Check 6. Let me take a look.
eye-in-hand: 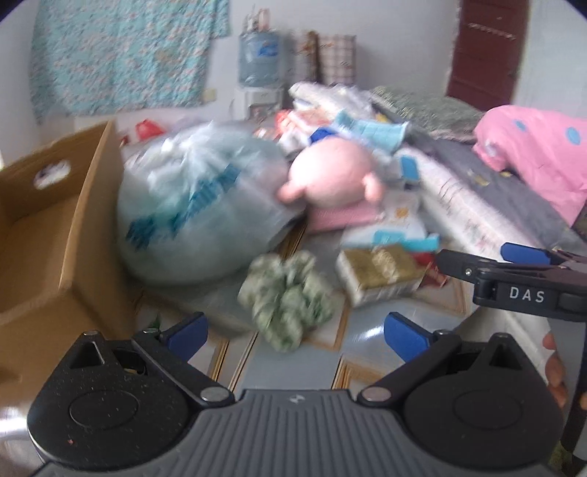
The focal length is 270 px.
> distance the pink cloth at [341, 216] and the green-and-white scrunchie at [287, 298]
5.0 in
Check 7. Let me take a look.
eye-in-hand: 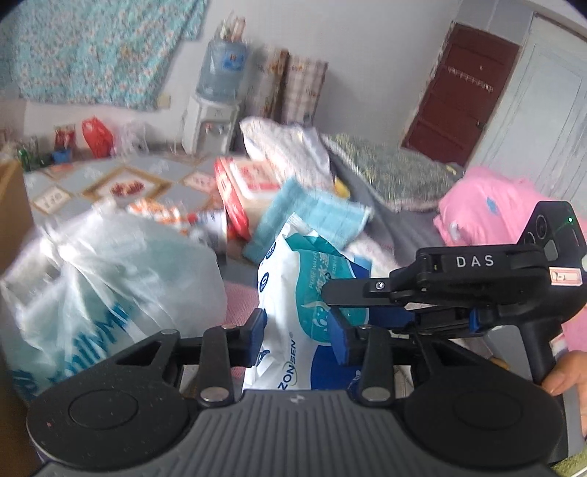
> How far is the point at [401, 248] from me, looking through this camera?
16.2 in
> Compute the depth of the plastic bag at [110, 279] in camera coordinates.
6.2 in
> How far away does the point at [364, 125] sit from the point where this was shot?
86.9 in
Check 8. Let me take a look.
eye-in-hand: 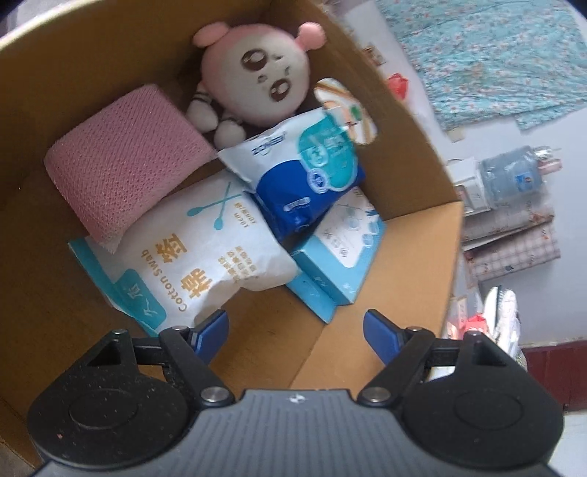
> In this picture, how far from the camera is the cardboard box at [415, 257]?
9.3 in
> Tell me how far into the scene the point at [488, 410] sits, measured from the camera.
1.8 in
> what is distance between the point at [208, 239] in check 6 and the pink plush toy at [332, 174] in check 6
5.1 in
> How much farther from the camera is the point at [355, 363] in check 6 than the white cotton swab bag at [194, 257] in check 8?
1.4 in
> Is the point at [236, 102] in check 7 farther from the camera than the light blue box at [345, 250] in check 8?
Yes
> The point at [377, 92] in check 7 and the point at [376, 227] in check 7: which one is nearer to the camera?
The point at [376, 227] in check 7
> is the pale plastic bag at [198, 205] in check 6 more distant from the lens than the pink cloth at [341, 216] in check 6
No
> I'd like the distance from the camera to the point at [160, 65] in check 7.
45.8 in
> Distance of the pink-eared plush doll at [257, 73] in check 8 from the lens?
6.7 in
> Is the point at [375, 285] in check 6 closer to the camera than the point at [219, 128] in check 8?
No
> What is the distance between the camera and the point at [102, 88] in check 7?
41.5 in
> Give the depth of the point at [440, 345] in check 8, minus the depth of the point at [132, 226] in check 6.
-5.0 in
